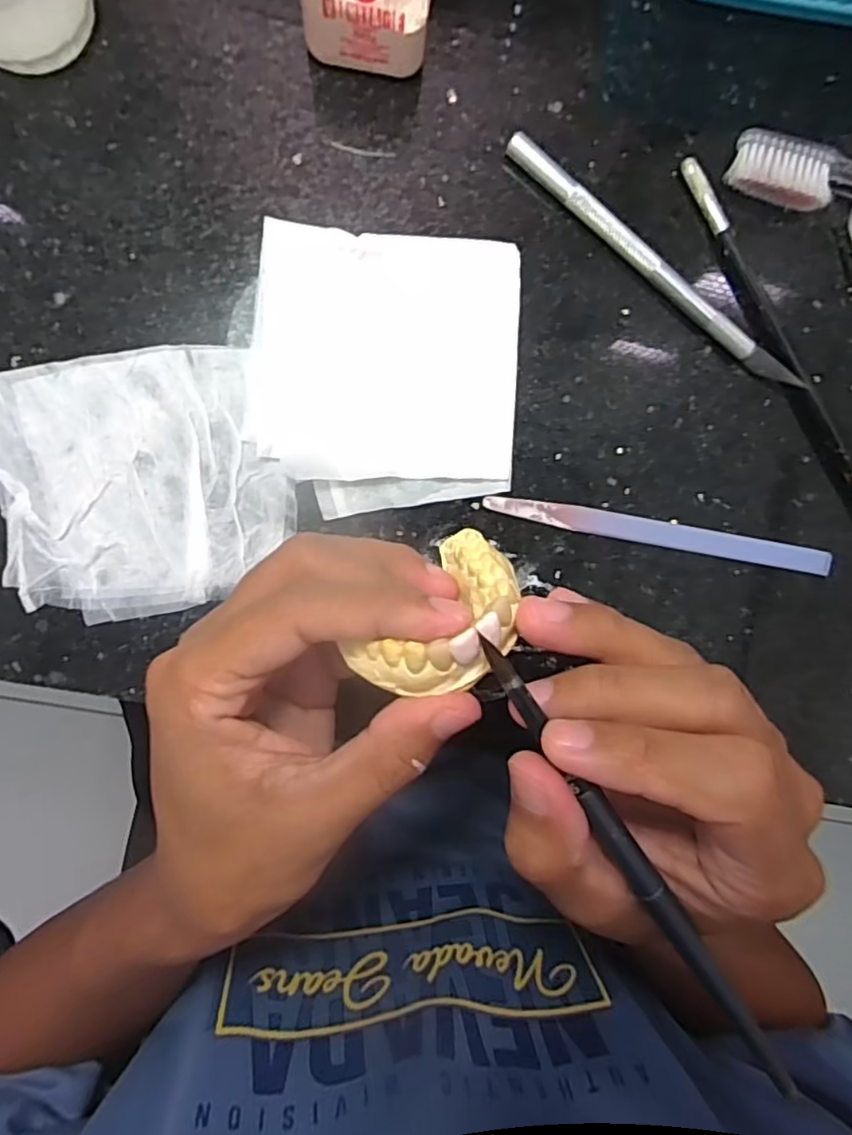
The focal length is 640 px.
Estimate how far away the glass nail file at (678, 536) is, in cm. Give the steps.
Edge pixels: (482, 501), (832, 565)
True size across the view ~ 13.6 cm
Apparent size = sqrt((832 - 482)**2 + (565 - 501)**2) = 356 px
Depth = focal length * true size / apparent size = 640 * 13.6 / 356 = 24.4 cm
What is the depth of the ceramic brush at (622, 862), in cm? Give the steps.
Edge pixels: (479, 639), (798, 1097)
True size across the view ~ 14.8 cm
Apparent size = sqrt((798 - 479)**2 + (1097 - 639)**2) = 558 px
Depth = focal length * true size / apparent size = 640 * 14.8 / 558 = 17.0 cm
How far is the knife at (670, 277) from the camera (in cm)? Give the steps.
Edge pixels: (508, 140), (784, 385)
True size across the view ~ 13.6 cm
Apparent size = sqrt((784 - 508)**2 + (385 - 140)**2) = 369 px
Depth = focal length * true size / apparent size = 640 * 13.6 / 369 = 23.6 cm
